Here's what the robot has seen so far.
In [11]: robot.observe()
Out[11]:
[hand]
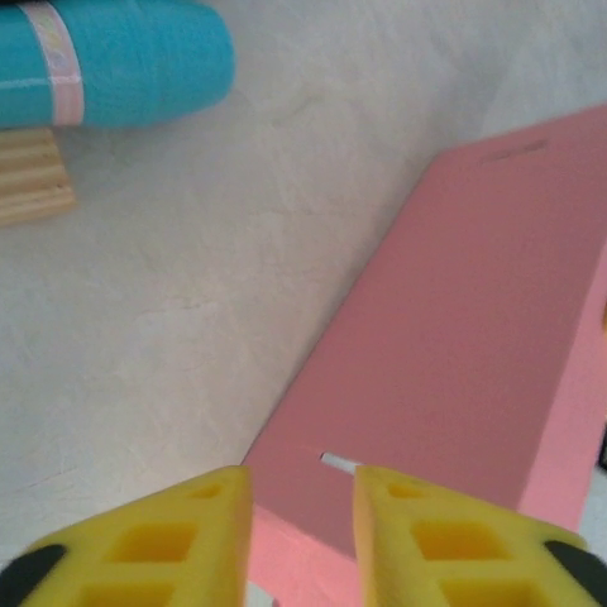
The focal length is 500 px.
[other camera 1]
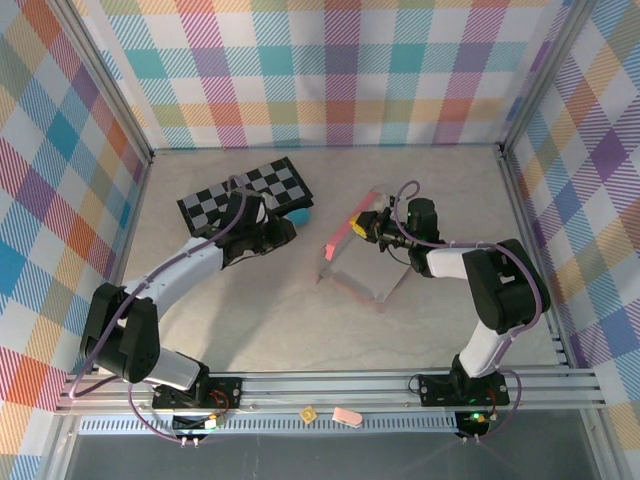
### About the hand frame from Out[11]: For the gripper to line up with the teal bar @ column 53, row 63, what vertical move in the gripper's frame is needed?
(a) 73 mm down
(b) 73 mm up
b

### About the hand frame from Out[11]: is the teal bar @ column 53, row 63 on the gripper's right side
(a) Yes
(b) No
b

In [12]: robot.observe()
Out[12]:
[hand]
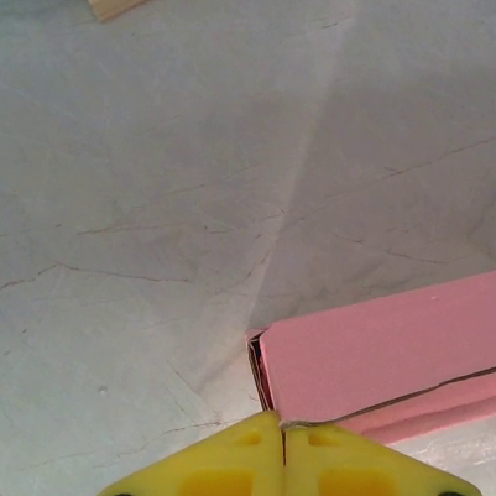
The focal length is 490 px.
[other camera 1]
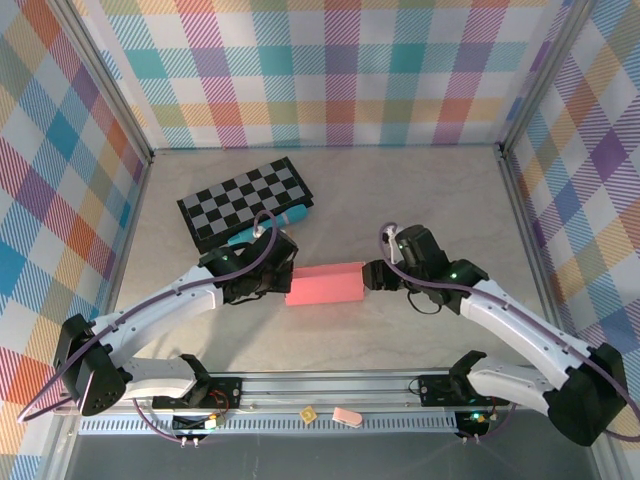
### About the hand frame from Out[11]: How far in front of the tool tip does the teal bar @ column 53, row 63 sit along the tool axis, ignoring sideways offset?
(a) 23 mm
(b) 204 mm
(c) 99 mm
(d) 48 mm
c

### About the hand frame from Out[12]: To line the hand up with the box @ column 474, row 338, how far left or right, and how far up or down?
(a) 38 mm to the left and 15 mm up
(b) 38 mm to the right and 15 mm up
b

